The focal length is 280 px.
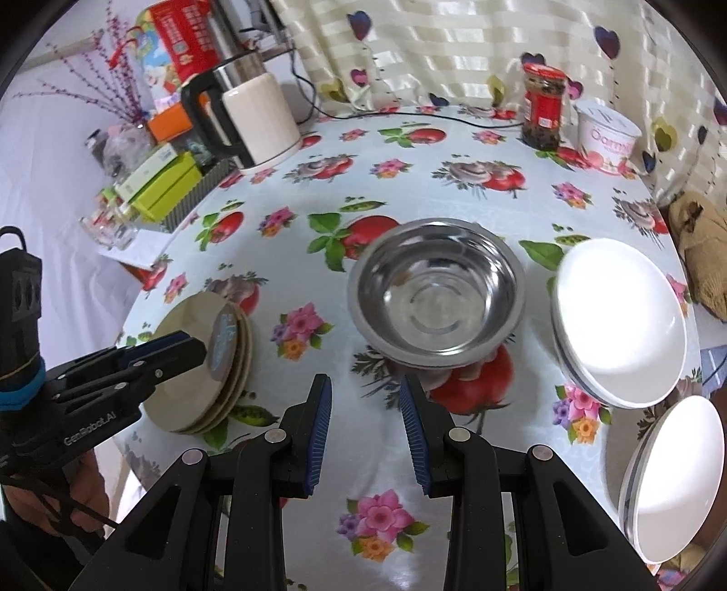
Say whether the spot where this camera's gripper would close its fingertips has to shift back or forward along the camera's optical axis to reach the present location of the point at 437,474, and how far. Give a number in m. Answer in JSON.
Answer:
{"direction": "back", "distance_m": 0.062}

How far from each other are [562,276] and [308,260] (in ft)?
0.785

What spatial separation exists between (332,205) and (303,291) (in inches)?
5.14

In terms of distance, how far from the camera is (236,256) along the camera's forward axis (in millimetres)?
335

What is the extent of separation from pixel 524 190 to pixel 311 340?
29.4 cm

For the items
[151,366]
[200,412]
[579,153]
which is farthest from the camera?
[579,153]

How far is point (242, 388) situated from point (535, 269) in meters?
0.279

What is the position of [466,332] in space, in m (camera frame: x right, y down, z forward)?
(0.081, 0.018, 0.206)

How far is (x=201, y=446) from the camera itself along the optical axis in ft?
0.687

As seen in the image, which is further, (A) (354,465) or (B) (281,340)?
(B) (281,340)

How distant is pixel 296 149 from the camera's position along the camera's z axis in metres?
0.469

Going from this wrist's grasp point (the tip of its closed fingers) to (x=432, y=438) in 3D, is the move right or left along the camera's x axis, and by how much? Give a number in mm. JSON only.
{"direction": "right", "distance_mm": 21}

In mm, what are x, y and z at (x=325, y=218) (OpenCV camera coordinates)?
(-45, -109, 323)

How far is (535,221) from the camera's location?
0.244 m

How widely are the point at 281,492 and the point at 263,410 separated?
163 millimetres

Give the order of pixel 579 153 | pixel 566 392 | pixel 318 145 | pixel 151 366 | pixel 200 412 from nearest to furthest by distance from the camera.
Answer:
pixel 151 366 → pixel 566 392 → pixel 200 412 → pixel 579 153 → pixel 318 145

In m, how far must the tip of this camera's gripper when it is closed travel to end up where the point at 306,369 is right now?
0.108

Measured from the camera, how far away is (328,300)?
10.11 inches

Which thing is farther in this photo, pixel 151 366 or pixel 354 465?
pixel 354 465

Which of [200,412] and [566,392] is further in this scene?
[200,412]

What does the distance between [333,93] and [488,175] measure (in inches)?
15.58

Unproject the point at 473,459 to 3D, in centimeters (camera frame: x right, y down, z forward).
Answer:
(3.1, 4.2, 6.5)

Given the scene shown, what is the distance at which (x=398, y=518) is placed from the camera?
0.148m

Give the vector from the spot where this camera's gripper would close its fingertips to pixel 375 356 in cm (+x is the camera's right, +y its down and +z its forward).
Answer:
(0.9, 0.1, 8.7)

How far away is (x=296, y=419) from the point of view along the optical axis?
0.299 feet

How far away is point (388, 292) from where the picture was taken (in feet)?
0.770

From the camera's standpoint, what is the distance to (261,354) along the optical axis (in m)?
0.245
